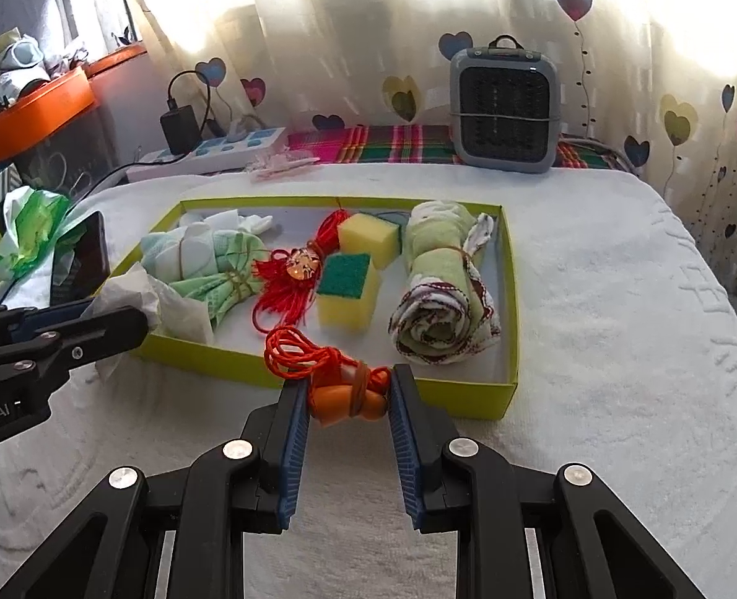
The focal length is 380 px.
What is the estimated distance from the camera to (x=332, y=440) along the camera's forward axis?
0.597 feet

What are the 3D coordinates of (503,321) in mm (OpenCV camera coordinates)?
(76, 13, 207)

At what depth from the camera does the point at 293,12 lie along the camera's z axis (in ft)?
1.23

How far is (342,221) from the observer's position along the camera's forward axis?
26.4 cm

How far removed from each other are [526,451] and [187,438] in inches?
7.02

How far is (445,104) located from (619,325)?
0.39m

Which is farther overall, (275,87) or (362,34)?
(275,87)

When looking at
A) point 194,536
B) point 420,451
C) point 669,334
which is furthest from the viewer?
point 669,334

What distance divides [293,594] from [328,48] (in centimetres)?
54.7

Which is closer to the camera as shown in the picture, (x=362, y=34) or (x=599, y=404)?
(x=599, y=404)

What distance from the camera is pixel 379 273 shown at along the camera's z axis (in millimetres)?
260

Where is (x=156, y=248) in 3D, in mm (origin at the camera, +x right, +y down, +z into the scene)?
(-150, -35, 238)

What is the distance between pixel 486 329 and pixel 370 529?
10.9cm

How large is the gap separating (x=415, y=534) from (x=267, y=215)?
25.4cm

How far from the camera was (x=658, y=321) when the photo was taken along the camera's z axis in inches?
8.11

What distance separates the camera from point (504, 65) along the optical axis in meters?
0.30

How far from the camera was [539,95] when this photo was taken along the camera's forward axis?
309mm

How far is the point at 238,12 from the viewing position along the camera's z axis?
16.20 inches

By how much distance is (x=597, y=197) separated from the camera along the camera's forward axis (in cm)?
31.3

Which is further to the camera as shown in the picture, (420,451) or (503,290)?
(503,290)

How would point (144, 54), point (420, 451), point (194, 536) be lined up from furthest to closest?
point (144, 54), point (420, 451), point (194, 536)

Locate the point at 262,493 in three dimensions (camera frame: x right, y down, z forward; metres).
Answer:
(-0.021, 0.041, 0.071)

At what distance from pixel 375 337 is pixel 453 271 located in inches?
2.44
